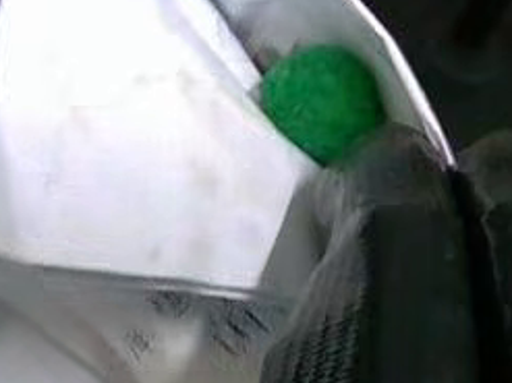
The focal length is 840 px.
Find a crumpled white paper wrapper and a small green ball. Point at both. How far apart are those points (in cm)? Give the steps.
Crumpled white paper wrapper: pixel (135, 129), depth ≈ 10.4 cm
Small green ball: pixel (318, 100), depth ≈ 11.1 cm
Gap across the image ≈ 2.2 cm
Depth gap = 11.1 − 10.4 = 0.7 cm
Total distance = √(gap across the image² + depth gap²) = √(2.2² + 0.7²) = 2.3 cm
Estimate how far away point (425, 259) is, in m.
0.07
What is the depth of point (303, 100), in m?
0.11
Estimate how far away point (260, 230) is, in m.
0.11
